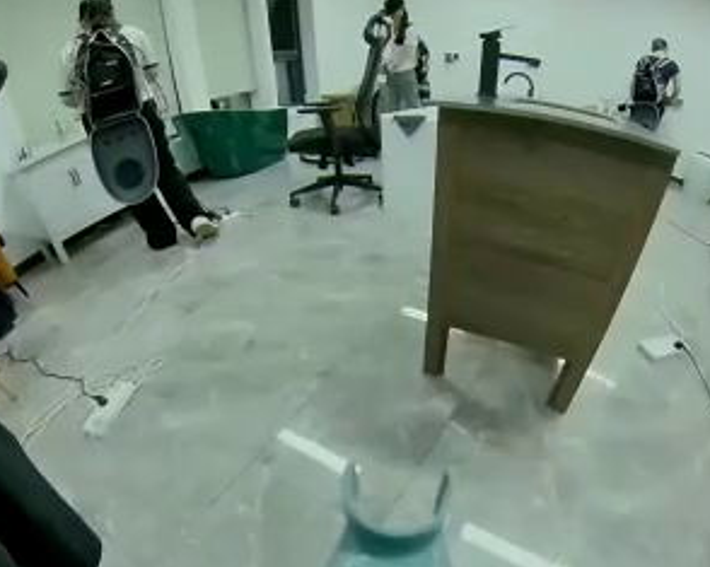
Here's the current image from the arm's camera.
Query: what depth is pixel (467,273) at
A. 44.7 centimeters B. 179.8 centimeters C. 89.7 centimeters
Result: C.
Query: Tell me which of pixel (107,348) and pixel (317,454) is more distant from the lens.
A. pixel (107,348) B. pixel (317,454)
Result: A.
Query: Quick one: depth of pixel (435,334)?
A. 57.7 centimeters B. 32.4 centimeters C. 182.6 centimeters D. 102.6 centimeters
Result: D.
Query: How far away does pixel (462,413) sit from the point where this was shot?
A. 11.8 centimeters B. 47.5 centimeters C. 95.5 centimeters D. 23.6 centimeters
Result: C.
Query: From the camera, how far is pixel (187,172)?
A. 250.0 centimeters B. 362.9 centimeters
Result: B.
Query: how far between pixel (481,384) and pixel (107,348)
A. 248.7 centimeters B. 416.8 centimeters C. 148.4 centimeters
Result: C.
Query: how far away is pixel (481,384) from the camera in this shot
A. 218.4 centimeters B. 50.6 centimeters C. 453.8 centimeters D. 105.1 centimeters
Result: D.
